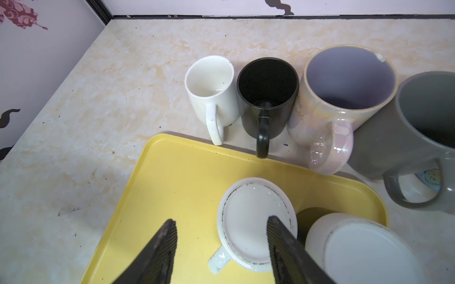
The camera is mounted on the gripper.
Given the white mug at pixel 253,199 and the grey mug at pixel 405,140, which one is farther from the end-effector's fingertips? Format: JSON
=> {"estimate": "grey mug"}
Compared with the black mug at pixel 267,80, which side is the grey mug at pixel 405,140 on in the image, left or right? Format: JSON
=> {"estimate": "right"}
To drag the grey mug at pixel 405,140 across to the black mug at pixel 267,80, does it go up or down in the image? Format: JSON
=> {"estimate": "up"}
With the white mug at pixel 253,199 as the destination, does the black mug at pixel 267,80 travel closer to the camera or farther from the camera? Format: JSON
=> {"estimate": "closer"}
